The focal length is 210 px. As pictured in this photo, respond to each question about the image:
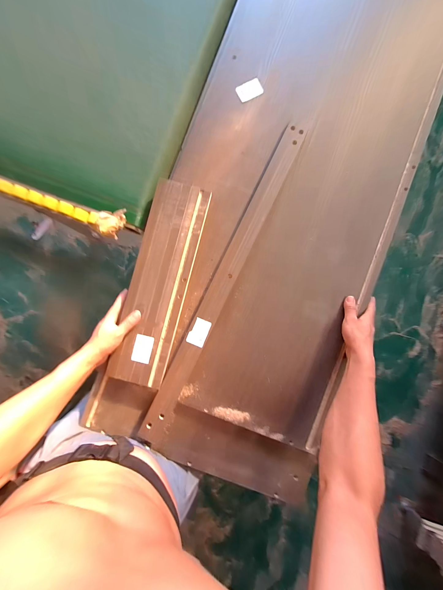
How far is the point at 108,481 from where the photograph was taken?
1.109 ft

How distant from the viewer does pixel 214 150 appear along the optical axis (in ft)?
1.746

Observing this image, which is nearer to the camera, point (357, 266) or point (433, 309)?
point (357, 266)

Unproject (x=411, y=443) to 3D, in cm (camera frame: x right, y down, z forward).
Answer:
(123.0, 96.5, 139.1)

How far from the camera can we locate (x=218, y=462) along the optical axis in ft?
1.774

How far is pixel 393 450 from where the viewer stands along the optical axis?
4.696ft

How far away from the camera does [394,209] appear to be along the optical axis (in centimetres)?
53.3

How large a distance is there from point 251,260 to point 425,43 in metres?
0.732

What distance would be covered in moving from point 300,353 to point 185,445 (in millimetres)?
364

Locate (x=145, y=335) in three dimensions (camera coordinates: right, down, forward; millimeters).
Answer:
(-178, 94, 502)

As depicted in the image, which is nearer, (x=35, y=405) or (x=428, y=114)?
(x=35, y=405)

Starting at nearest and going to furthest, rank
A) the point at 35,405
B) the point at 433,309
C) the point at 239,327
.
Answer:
the point at 35,405 < the point at 239,327 < the point at 433,309

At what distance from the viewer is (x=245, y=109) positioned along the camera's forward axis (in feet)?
1.781

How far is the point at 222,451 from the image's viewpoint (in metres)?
0.540

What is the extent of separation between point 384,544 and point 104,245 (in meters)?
2.757

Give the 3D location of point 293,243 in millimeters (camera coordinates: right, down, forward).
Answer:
(175, -127, 526)

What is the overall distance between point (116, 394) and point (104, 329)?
0.176 m

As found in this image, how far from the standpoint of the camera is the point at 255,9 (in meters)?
0.567

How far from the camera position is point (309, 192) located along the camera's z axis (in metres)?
0.532

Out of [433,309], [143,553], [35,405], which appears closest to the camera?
[143,553]

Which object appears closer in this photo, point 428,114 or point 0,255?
point 428,114

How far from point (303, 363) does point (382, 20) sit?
90.2cm

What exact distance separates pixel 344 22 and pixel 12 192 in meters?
0.919
